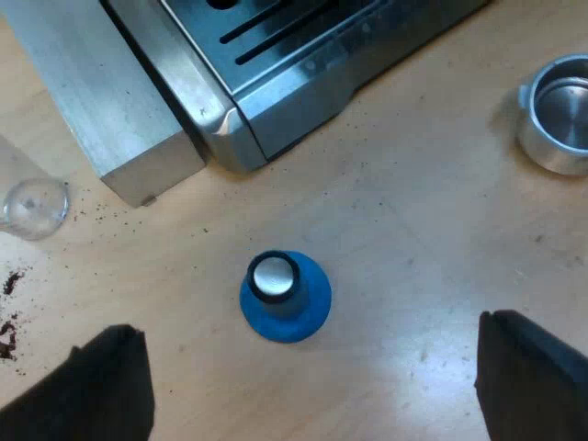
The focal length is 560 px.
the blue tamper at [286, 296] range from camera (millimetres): 249
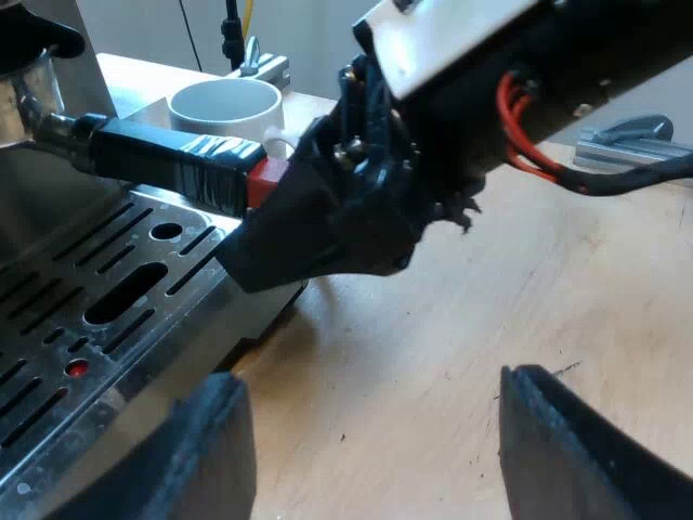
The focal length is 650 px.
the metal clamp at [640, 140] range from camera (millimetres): 587
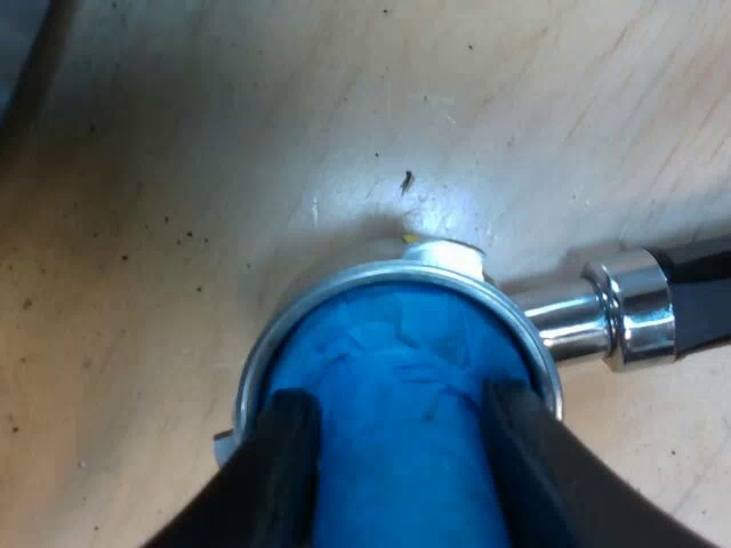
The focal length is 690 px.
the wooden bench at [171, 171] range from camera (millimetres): 134
